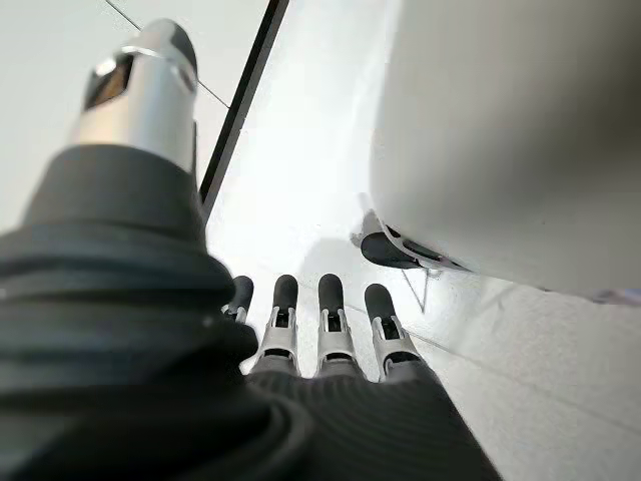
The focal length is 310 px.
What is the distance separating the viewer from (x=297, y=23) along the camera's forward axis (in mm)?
609

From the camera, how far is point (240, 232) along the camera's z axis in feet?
1.949

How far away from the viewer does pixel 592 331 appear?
21.22 inches

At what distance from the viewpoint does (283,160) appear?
0.595m

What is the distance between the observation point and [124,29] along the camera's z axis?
15.21 inches
